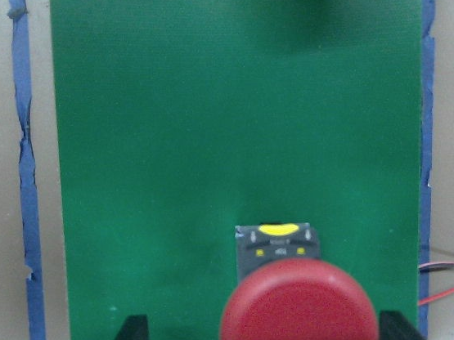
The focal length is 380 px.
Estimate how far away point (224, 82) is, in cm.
15.5
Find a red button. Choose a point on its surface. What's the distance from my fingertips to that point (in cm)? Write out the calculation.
Where the fingertips would meet: at (261, 322), depth ≈ 16.0 cm
Red button: at (299, 321), depth ≈ 12.6 cm
Ahead = object depth - fingertip depth = 12.6 - 16.0 = -3.4 cm
Right of the fingertips ≈ 1.0 cm
Down from the fingertips ≈ -1.3 cm
Total distance = √(ahead² + right² + down²) = √((-3.4)² + 1.0² + (-1.3)²) = 3.8 cm
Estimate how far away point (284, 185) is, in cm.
15.8
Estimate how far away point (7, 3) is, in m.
0.218
